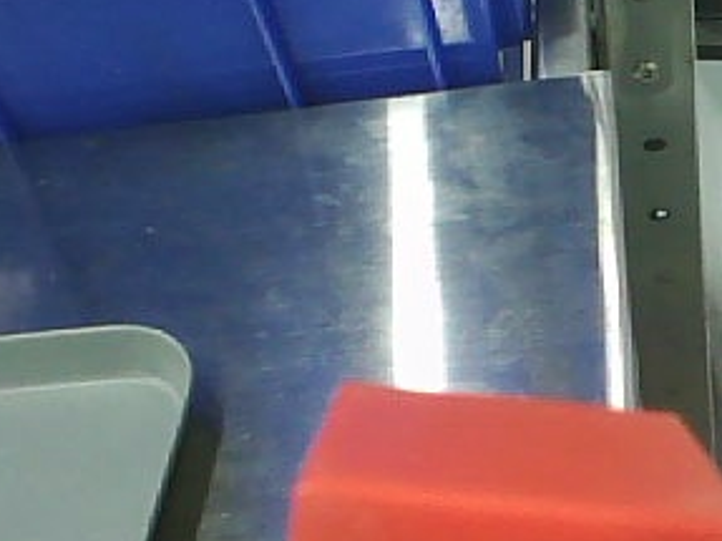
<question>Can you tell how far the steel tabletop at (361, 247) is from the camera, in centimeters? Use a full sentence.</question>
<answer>The steel tabletop at (361, 247) sits 46 cm from the camera.</answer>
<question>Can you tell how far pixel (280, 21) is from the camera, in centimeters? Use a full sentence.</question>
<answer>Pixel (280, 21) sits 53 cm from the camera.</answer>
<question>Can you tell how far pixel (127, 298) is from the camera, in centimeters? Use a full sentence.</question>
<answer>Pixel (127, 298) sits 47 cm from the camera.</answer>
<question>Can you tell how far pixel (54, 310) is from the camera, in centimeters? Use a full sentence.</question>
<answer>Pixel (54, 310) sits 48 cm from the camera.</answer>
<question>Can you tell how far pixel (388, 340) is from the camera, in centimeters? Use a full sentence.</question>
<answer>Pixel (388, 340) sits 42 cm from the camera.</answer>
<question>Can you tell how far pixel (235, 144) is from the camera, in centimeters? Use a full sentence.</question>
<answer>Pixel (235, 144) sits 53 cm from the camera.</answer>
